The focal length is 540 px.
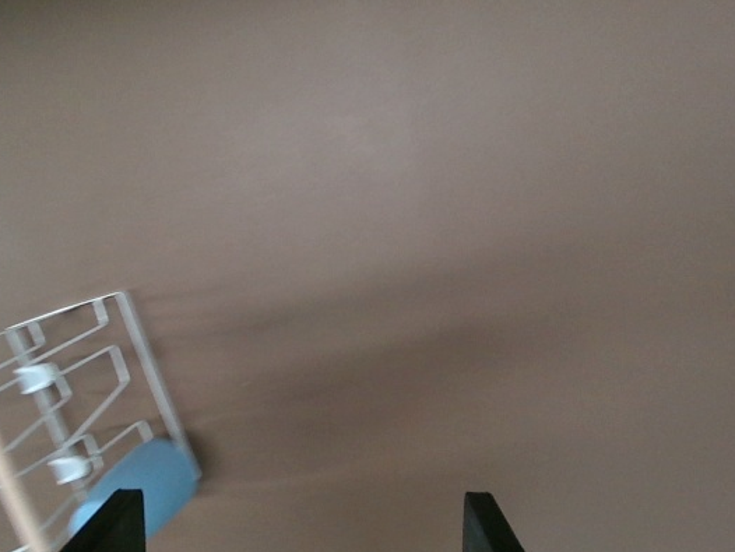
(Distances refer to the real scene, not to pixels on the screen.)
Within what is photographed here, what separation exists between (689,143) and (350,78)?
0.33 m

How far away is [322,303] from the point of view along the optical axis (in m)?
0.55

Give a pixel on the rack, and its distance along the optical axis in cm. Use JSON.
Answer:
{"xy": [147, 361], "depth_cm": 56.2}

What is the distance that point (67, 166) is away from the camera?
533mm

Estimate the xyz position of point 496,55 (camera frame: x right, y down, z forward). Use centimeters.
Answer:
(12.0, -20.5, 51.5)

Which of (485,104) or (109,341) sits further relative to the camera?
(109,341)

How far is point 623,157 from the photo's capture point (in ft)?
1.73

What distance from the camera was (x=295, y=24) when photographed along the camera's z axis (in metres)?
0.51

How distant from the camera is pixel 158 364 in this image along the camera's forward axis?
563 mm

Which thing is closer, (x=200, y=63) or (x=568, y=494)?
(x=200, y=63)

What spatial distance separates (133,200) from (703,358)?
59.7cm

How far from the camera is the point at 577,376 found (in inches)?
22.06

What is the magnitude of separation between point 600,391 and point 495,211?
21.7 cm

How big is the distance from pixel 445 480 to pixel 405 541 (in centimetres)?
8.6

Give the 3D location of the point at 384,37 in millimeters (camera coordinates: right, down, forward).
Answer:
(16, -222, 513)

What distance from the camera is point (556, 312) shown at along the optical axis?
0.55 m

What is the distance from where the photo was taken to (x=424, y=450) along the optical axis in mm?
573

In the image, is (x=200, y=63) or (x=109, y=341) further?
(x=109, y=341)

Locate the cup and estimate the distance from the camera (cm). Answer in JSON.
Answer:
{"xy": [171, 478], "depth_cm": 51.8}
